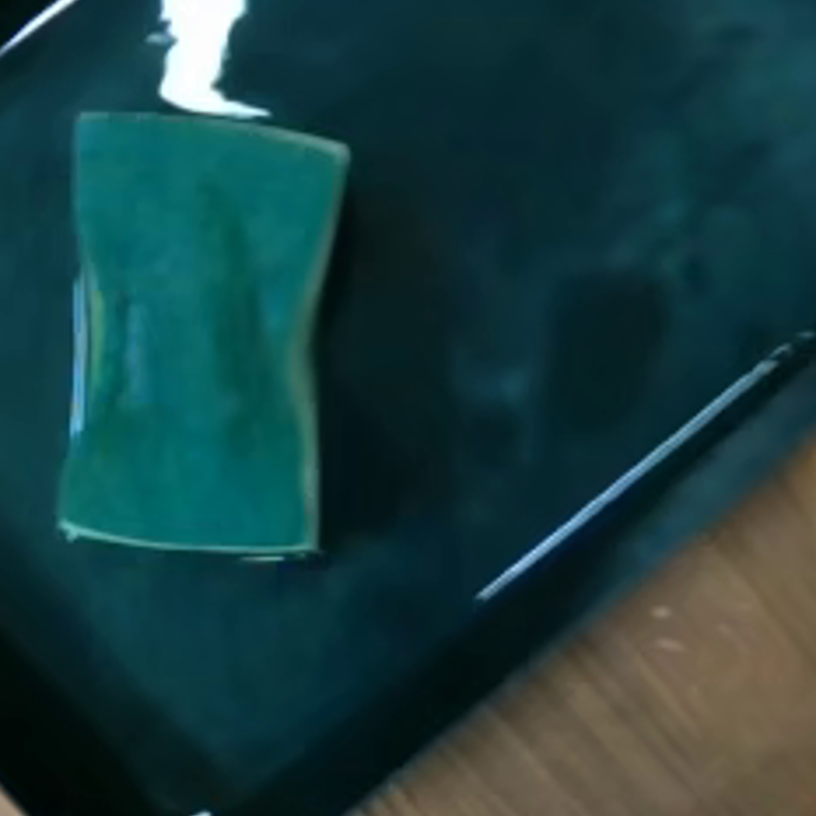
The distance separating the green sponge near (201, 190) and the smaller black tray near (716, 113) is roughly 12 centimeters.
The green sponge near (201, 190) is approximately 5 centimeters in width.
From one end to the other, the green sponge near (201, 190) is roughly 9 centimeters.
